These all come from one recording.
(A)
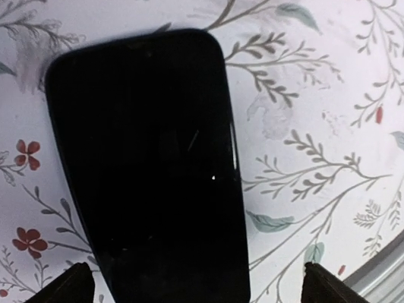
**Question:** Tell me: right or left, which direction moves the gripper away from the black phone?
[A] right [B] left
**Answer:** A

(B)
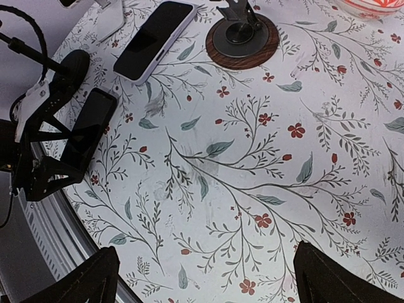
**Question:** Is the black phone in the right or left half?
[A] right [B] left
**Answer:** B

